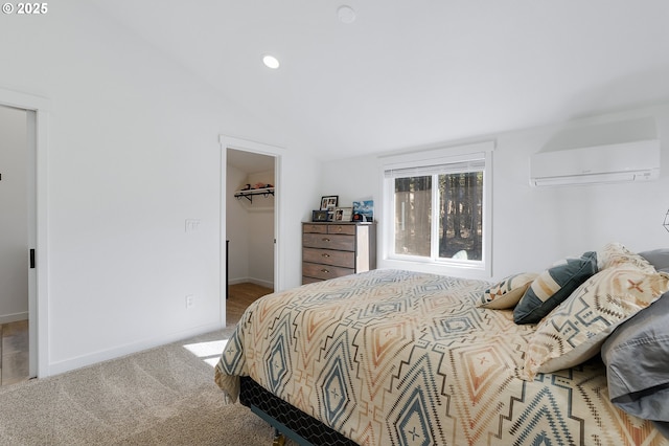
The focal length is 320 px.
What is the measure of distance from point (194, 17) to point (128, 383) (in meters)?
2.81

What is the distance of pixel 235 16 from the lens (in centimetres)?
245

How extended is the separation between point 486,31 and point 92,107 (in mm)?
3014

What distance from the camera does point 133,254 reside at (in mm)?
2867

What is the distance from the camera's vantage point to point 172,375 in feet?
8.05

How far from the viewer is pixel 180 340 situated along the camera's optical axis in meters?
3.13

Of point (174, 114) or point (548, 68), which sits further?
point (174, 114)

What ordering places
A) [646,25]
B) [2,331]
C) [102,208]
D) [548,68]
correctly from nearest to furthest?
[646,25], [548,68], [102,208], [2,331]

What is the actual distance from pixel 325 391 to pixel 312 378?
9cm

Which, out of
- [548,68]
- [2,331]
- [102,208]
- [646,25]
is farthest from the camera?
[2,331]

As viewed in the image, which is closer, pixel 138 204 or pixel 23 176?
pixel 138 204

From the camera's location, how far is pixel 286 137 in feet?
13.3

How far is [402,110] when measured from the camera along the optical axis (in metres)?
3.06

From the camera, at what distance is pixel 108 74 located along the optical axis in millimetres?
2717

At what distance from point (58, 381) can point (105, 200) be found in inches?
54.6

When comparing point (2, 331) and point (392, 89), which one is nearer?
point (392, 89)

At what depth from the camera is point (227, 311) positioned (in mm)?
4082

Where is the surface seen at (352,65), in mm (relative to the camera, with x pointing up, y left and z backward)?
(1286, -150, -2646)

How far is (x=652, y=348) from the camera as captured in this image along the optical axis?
2.67 feet

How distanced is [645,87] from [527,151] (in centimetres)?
84

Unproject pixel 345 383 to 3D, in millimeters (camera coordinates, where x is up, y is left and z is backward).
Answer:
(-662, -45, -1336)

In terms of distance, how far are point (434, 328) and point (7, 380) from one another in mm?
3089

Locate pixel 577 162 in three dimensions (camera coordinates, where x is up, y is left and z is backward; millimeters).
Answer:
(466, -1885, -2512)
